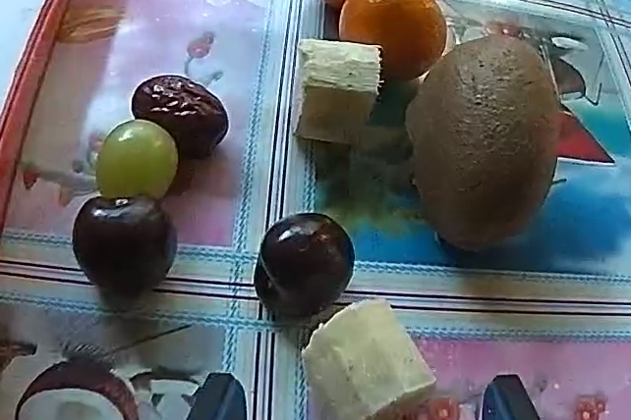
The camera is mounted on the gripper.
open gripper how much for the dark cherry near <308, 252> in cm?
2 cm
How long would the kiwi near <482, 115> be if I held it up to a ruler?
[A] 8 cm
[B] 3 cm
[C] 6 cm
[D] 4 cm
[C] 6 cm
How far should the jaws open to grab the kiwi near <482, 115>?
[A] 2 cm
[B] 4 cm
[B] 4 cm
